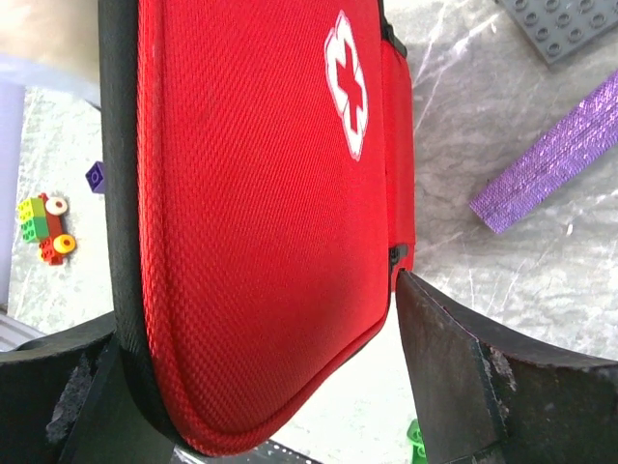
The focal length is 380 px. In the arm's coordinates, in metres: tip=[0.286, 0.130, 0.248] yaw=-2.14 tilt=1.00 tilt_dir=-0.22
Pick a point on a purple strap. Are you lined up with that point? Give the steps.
Purple strap: at (586, 132)
Where the gripper would land, going straight down: (430, 258)
Gap right in the image ≈ 0.119 m
Gap up in the image ≈ 0.094 m
Image right, in the arm's axes = (cos(yaw), sin(yaw)) = (cos(-2.14), sin(-2.14)) = (-0.539, -0.842)
Image up, in the arm's axes = (-sin(yaw), cos(yaw)) = (0.842, -0.539)
Move = gap right × image right + gap up × image up = 0.119 × (-0.539, -0.842) + 0.094 × (0.842, -0.539) = (0.015, -0.151) m
Goal = tip + move = (0.286, 0.130) + (0.015, -0.151) = (0.301, -0.021) m
Distance to move = √(0.015² + (-0.151)²) = 0.152 m
Lined up (within 0.02 m)? 0.152 ≥ 0.02, so no
